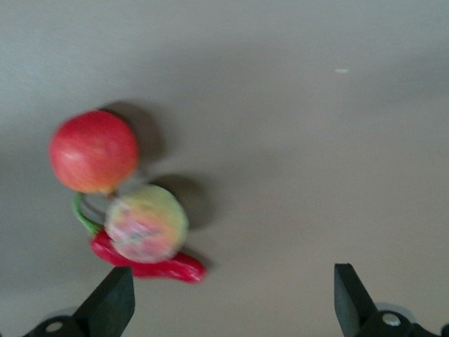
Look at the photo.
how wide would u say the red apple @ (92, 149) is About 73 mm.
